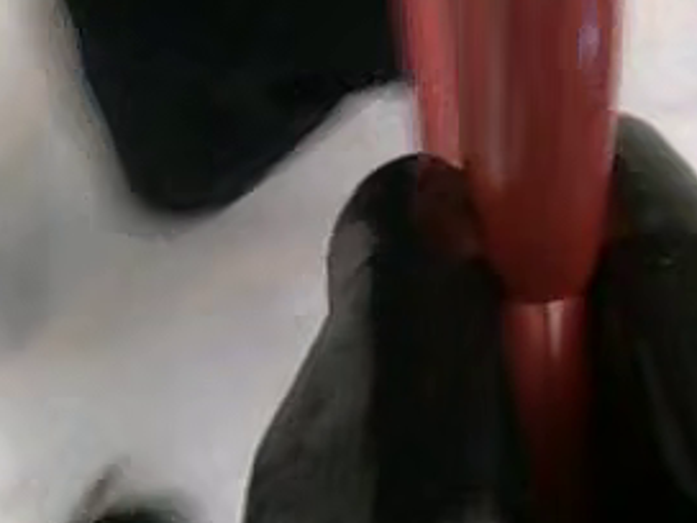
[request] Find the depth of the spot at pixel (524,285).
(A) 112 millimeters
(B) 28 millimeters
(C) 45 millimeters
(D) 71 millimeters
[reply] D
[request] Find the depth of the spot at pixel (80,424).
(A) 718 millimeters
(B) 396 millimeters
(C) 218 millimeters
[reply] A
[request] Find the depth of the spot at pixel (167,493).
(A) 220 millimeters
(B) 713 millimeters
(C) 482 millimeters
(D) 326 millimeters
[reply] B
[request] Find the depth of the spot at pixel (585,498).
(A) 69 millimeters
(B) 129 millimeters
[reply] A
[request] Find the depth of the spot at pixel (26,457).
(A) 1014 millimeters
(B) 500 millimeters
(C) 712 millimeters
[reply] C
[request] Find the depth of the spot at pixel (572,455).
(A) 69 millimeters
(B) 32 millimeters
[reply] A
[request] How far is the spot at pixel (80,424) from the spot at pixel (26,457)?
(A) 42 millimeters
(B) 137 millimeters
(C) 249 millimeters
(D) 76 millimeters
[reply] A
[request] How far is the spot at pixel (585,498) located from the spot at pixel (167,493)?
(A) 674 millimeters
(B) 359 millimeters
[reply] A
